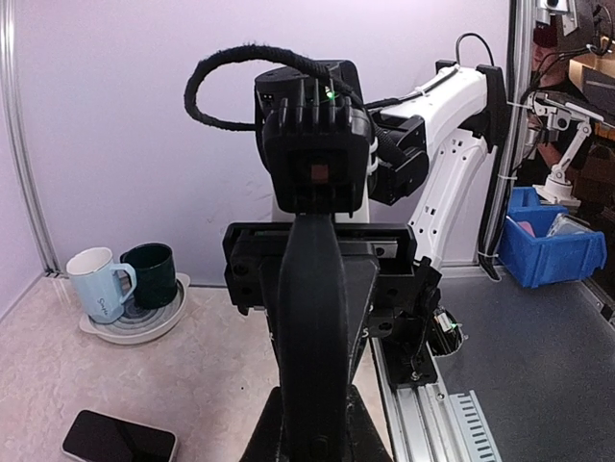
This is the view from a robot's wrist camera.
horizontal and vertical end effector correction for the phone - 0.26 meters to the left, 0.27 meters down
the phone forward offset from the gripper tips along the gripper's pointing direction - 0.10 meters
